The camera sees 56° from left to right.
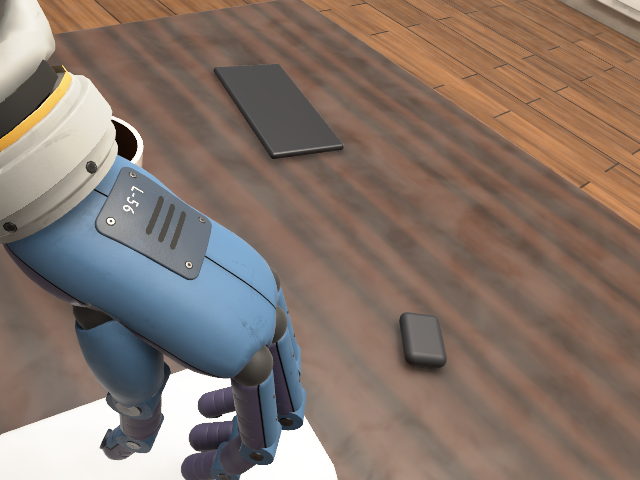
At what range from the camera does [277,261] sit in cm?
53.0

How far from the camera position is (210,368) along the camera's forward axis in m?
0.219

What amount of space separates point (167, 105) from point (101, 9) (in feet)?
4.159

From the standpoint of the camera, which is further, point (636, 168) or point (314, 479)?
point (636, 168)

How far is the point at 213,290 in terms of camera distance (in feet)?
0.716

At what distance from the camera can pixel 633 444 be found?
0.469 meters

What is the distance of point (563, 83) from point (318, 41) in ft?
4.780

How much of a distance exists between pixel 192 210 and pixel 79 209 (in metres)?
0.046

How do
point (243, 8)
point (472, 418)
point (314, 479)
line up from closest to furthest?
1. point (314, 479)
2. point (472, 418)
3. point (243, 8)

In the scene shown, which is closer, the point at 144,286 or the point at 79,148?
the point at 79,148

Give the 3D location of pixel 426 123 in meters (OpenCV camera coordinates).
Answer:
(0.134, -0.146, 0.755)

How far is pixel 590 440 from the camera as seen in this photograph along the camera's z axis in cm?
46.3

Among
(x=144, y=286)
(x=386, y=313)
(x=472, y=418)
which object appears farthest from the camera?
(x=386, y=313)

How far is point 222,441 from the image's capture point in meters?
0.303

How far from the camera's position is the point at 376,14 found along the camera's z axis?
2122 millimetres

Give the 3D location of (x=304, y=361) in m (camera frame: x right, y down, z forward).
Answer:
(-0.012, 0.093, 0.460)

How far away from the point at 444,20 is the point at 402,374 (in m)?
2.006

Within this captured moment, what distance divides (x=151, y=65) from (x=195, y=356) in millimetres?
583

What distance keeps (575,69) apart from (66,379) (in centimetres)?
215.8

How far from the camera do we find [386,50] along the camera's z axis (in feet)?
6.331

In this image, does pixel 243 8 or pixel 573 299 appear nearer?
pixel 573 299

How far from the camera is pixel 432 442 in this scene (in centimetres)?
43.3

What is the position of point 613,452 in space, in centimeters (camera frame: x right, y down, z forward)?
(22.4, 16.2, 46.0)
